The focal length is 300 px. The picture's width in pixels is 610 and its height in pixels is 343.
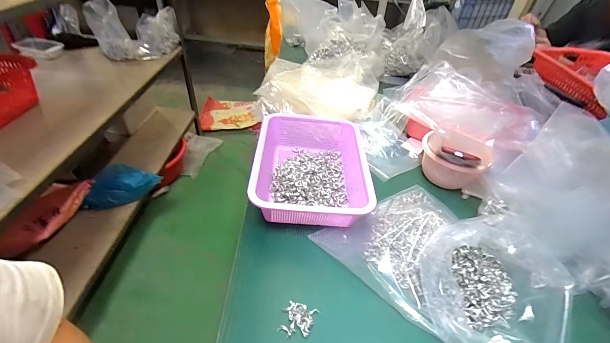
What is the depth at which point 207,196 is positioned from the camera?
5.186ft

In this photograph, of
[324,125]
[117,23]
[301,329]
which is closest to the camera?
[301,329]

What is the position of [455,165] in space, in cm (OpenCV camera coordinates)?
(31.4, -1.4, 61.6)

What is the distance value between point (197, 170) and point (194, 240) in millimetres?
397

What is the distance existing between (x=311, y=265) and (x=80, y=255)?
3.251 ft

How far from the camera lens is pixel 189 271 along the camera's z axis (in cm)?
131.6

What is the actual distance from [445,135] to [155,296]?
3.912ft

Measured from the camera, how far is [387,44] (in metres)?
1.186

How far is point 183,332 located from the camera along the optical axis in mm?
1110

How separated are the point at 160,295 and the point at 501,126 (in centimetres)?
130.4

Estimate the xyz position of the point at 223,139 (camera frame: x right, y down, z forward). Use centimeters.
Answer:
(-51.6, -20.5, 191.3)

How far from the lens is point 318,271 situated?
492 millimetres

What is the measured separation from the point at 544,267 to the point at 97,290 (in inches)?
50.78

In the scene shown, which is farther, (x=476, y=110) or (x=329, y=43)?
(x=329, y=43)

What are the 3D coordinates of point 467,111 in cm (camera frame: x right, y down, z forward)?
(40.3, -14.7, 73.0)

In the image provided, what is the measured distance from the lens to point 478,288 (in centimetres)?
45.7

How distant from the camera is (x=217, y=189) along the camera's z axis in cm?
160.9

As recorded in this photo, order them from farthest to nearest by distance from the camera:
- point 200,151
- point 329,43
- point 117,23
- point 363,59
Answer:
point 200,151 → point 117,23 → point 329,43 → point 363,59

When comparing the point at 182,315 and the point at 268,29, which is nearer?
the point at 182,315

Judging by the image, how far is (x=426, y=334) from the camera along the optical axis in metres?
0.433

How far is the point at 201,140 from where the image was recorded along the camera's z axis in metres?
1.858

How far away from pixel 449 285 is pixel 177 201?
1384mm

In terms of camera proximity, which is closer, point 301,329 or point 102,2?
point 301,329
